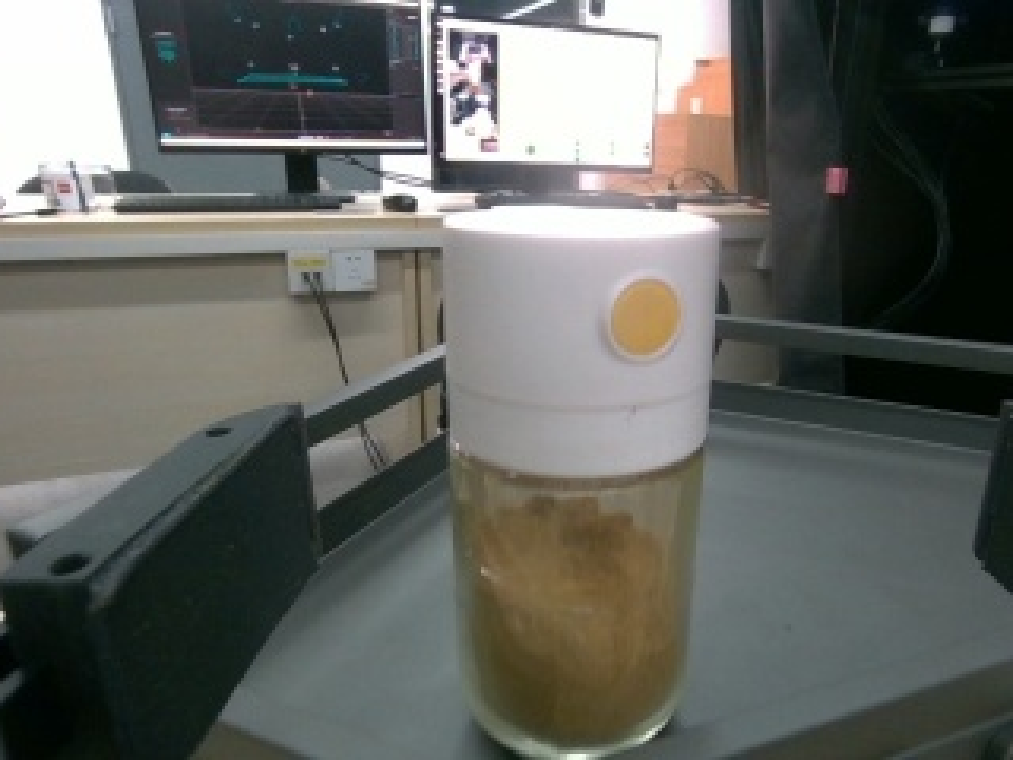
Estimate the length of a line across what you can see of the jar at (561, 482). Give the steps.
Physical size ≈ 6.0 cm
Opposite edges: (451, 482), (701, 482)
Apparent size = 701 − 451 = 250 px
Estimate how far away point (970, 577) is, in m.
0.267
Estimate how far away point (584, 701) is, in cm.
16.7
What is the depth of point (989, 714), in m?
0.183
